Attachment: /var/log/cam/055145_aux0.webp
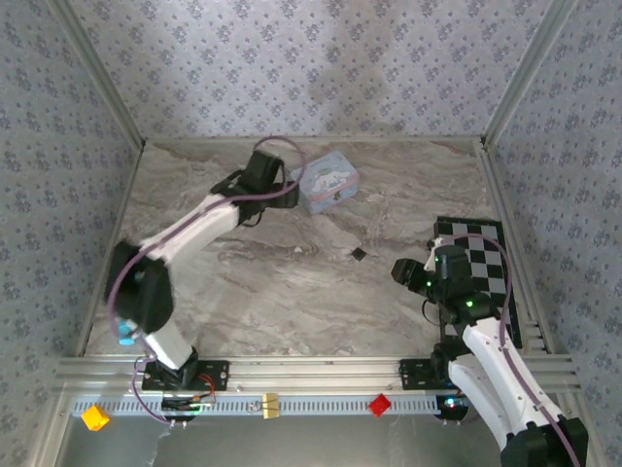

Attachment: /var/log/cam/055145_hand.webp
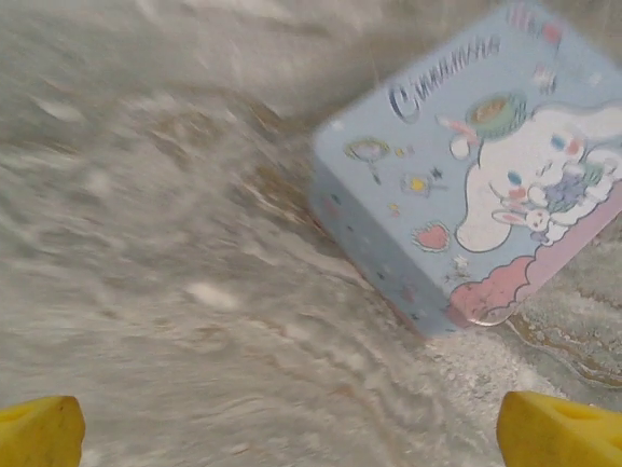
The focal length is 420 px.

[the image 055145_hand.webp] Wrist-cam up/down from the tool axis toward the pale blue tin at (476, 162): up
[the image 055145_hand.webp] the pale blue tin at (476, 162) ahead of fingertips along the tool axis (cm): 14.7
